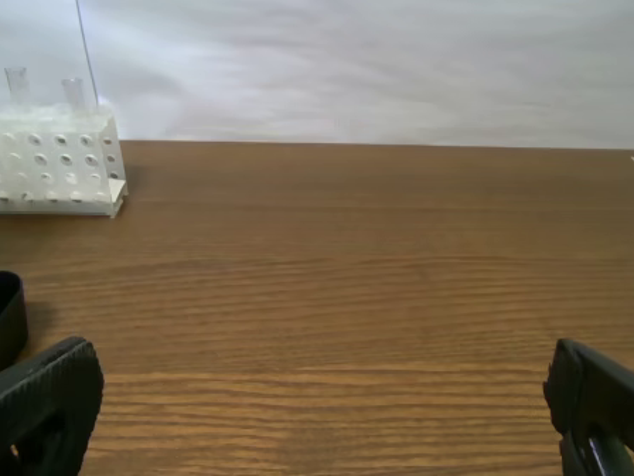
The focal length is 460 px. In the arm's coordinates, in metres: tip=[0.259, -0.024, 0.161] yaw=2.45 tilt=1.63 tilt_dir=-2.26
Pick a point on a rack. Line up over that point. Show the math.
Rack: at (9, 174)
Spot straight below the gripper: below the picture
Offset right in the picture ≈ -0.301 m
Offset up in the picture ≈ 0.296 m
Picture right, in the arm's axes = (cos(yaw), sin(yaw)) = (cos(2.45), sin(2.45)) = (-0.770, 0.638)
Picture up, in the arm's axes = (-sin(yaw), cos(yaw)) = (-0.638, -0.770)
Move = offset right × picture right + offset up × picture up = -0.301 × (-0.770, 0.638) + 0.296 × (-0.638, -0.770) = (0.043, -0.420) m
New position = tip + move = (0.259, -0.024) + (0.043, -0.420) = (0.302, -0.444) m
Length of the move = √(0.043² + (-0.420)²) = 0.422 m
Already lined up (within 0.02 m)? 0.422 ≥ 0.02, so no
